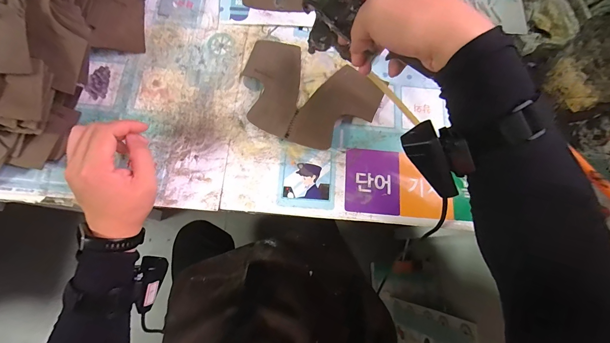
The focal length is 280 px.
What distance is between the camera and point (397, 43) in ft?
0.749

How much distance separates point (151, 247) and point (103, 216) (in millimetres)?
863

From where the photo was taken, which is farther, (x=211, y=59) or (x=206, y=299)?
(x=206, y=299)

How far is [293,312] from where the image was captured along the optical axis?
0.457m

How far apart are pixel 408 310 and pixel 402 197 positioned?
694 millimetres

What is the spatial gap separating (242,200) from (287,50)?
0.715ft

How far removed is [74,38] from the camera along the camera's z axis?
13.39 inches

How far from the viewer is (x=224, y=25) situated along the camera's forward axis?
0.425 meters

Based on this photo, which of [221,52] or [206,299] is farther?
[206,299]

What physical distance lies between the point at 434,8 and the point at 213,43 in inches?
12.68

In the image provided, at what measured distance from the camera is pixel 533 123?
0.664 ft

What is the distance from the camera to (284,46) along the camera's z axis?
0.405 meters

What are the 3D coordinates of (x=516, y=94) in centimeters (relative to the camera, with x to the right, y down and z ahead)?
(15.0, -5.4, 20.0)

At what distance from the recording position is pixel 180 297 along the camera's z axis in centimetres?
58.8

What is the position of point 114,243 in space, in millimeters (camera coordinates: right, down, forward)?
(-214, 82, 320)

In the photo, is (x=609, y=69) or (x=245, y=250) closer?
(x=609, y=69)

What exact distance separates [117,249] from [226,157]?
0.160 meters

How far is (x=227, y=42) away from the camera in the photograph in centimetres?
41.9

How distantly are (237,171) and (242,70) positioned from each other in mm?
151

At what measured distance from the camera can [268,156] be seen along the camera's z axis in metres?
0.373

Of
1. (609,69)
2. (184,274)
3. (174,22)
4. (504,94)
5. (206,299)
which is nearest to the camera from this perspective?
(504,94)

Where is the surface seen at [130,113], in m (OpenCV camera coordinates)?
(-0.237, -0.079, 0.384)

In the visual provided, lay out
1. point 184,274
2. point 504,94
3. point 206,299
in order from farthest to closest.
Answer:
point 184,274
point 206,299
point 504,94
